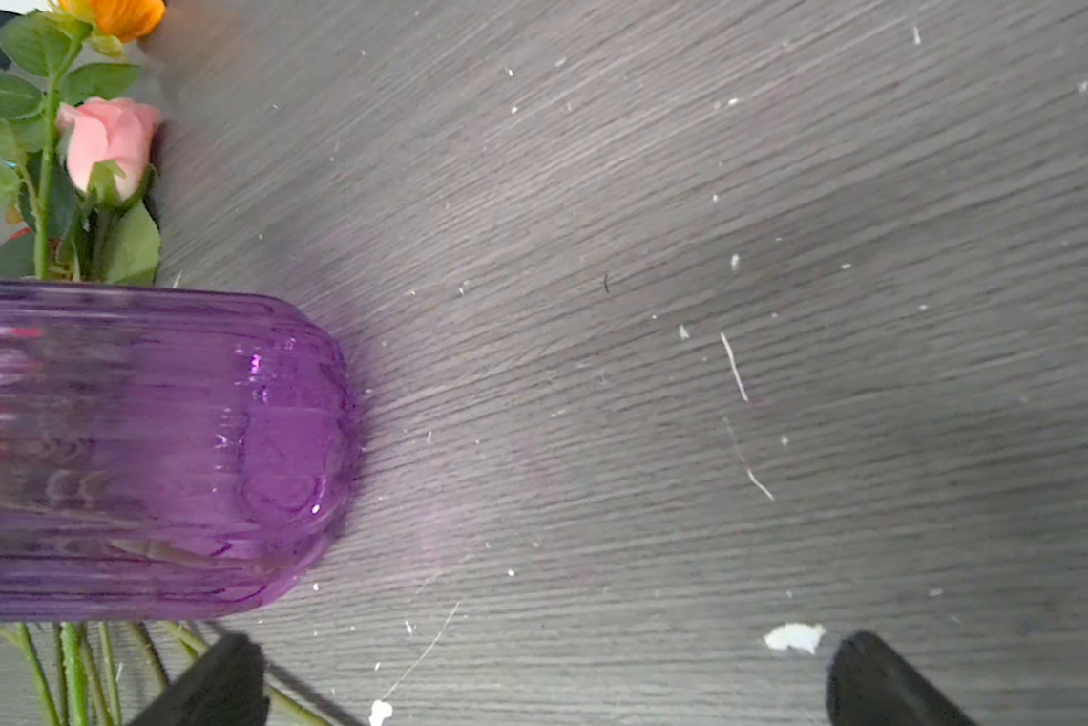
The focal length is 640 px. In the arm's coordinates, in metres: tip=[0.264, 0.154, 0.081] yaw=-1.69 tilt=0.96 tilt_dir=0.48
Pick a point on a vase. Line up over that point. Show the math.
Vase: at (73, 441)
Going straight down, the gripper lands at: (738, 600)
Gap right in the image ≈ -0.149 m
Gap up in the image ≈ 0.035 m
Image right, in the arm's axes = (cos(yaw), sin(yaw)) = (cos(-1.69), sin(-1.69)) = (-0.119, -0.993)
Image up, in the arm's axes = (-sin(yaw), cos(yaw)) = (0.993, -0.119)
Move = gap right × image right + gap up × image up = -0.149 × (-0.119, -0.993) + 0.035 × (0.993, -0.119) = (0.052, 0.144) m
Target = tip + move = (0.264, 0.154) + (0.052, 0.144) = (0.316, 0.298) m
Length of the move = √(0.052² + 0.144²) = 0.153 m
Lined up to begin with (within 0.02 m)? 0.153 ≥ 0.02, so no
